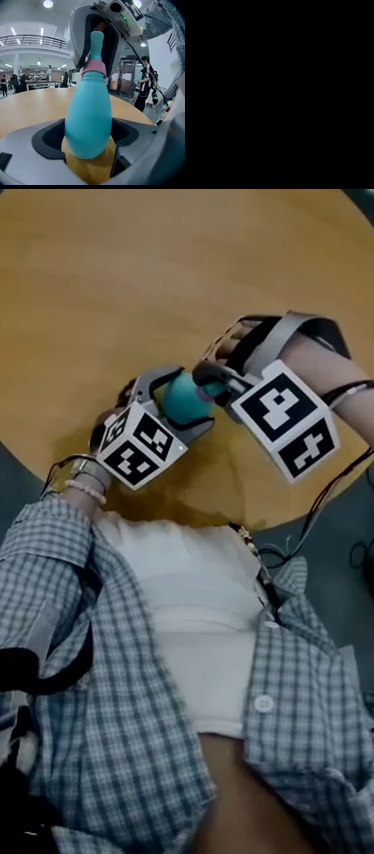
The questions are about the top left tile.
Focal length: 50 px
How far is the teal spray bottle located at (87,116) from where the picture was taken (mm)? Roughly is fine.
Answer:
63
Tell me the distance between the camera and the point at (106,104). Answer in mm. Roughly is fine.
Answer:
72
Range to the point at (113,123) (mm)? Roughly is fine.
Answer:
80
